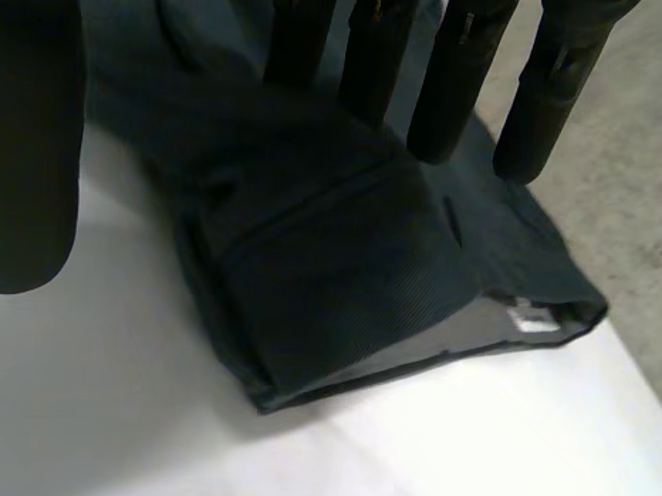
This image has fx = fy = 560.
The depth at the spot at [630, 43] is 0.589 m.
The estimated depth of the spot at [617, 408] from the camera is 0.436 m.
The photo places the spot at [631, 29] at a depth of 0.588 m.
